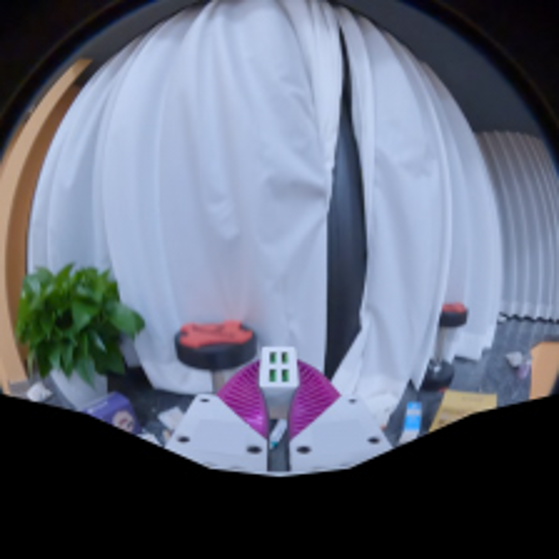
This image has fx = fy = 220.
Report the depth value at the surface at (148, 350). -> 17.9 in
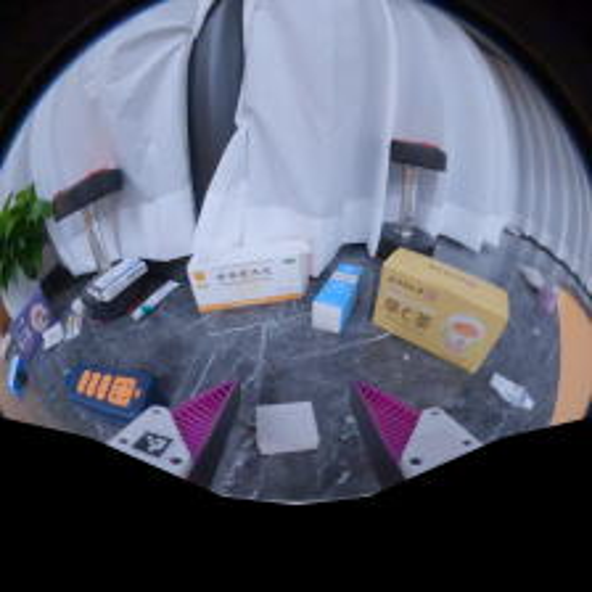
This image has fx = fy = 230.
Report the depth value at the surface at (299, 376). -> 9.9 in
